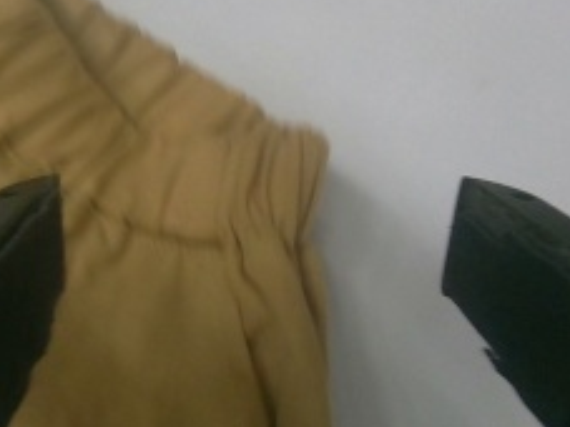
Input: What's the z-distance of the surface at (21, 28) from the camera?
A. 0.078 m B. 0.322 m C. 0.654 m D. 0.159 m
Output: D. 0.159 m
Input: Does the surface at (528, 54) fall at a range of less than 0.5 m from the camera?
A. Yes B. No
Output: A. Yes
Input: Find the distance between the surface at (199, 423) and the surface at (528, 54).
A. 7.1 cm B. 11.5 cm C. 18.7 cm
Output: C. 18.7 cm
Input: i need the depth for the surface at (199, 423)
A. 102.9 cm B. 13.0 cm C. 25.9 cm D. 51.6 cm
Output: B. 13.0 cm
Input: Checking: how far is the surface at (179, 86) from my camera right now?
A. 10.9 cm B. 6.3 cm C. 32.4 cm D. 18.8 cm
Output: D. 18.8 cm
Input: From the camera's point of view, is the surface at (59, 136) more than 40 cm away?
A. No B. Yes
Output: A. No
